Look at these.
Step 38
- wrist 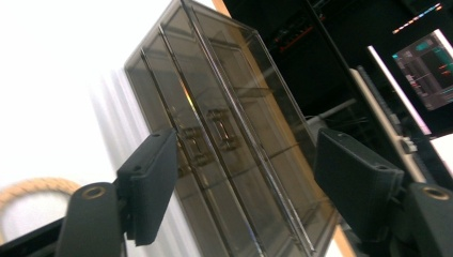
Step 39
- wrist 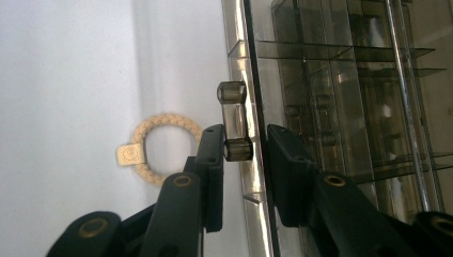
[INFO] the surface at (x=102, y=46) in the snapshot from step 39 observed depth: 17 cm
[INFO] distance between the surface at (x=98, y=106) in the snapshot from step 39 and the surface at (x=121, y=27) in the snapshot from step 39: 6 cm
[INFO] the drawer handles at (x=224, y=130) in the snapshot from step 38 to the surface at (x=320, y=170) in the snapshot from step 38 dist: 10 cm
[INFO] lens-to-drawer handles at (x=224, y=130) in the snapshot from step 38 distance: 18 cm
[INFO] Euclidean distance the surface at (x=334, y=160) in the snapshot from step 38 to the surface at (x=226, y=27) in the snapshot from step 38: 21 cm
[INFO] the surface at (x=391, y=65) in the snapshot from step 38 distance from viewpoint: 141 cm
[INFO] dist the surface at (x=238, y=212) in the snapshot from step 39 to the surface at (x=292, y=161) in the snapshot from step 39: 12 cm
